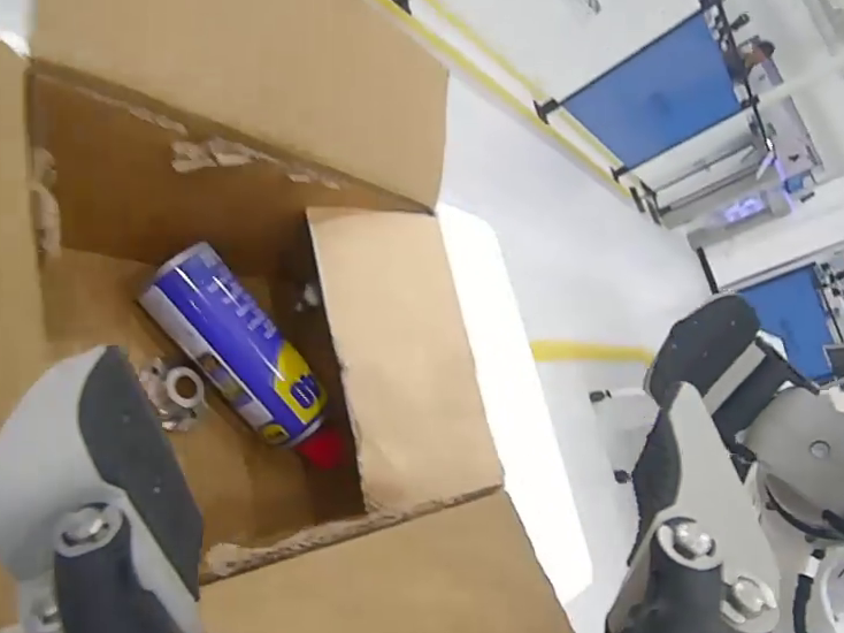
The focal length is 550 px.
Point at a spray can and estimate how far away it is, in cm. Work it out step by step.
Location: (196, 297)
Opposite edges: (165, 264), (340, 458)
Span in the image = sqrt((340 - 165)**2 + (458 - 264)**2) = 261 px
Real span ~ 19.8 cm
Distance = focal length * real span / span in the image = 550 * 19.8 / 261 = 41.7 cm
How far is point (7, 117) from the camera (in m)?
0.214
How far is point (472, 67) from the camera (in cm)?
296.0
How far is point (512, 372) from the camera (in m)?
0.825
